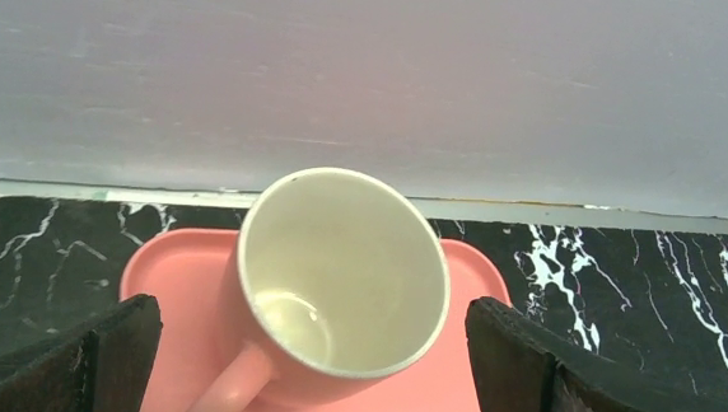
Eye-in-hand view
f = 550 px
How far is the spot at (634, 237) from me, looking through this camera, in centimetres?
43.4 centimetres.
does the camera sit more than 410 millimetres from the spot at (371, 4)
no
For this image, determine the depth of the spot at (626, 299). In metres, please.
0.396 metres.
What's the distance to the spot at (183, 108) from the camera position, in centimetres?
About 27.1 centimetres.
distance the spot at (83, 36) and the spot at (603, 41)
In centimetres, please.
It's about 24.8 centimetres.
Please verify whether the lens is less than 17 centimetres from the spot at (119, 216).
no
